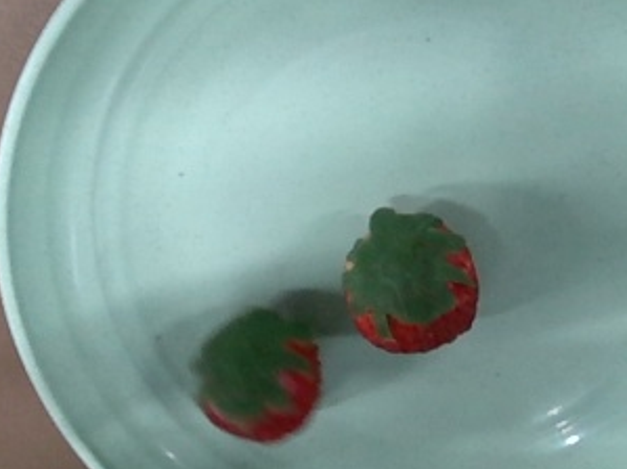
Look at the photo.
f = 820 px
Of the plate at <498, 28> and the strawberry at <409, 279>, the more compact one in real life is the strawberry.
In image terms, the vertical direction the plate at <498, 28> must move to reach the strawberry at <409, 279> is down.
Answer: to be horizontally centred in the photo, the plate at <498, 28> moves left.
